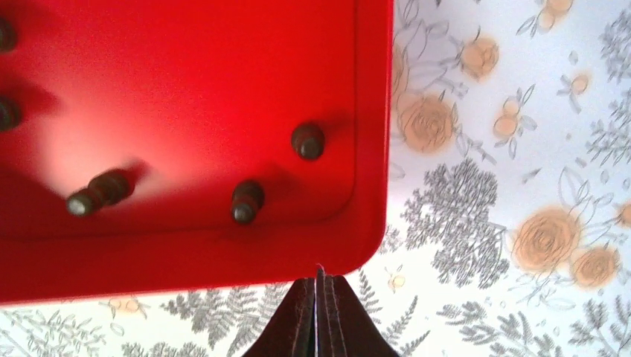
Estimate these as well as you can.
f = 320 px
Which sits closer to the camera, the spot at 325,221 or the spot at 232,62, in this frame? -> The spot at 232,62
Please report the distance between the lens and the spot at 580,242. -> 190 mm
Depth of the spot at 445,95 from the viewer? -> 158 mm
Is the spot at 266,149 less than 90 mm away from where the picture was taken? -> Nope
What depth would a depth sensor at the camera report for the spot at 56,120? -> 141 mm
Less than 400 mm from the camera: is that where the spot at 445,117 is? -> Yep
